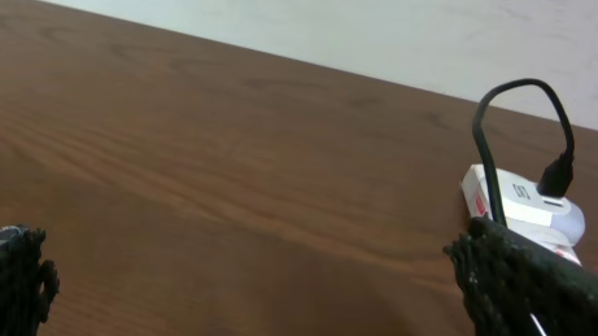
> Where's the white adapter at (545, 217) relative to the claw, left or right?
Right.
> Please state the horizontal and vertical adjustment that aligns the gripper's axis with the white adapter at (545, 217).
Right: 8.8 inches, down: 5.1 inches.
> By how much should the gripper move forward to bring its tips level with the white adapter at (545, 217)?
7.0 inches.
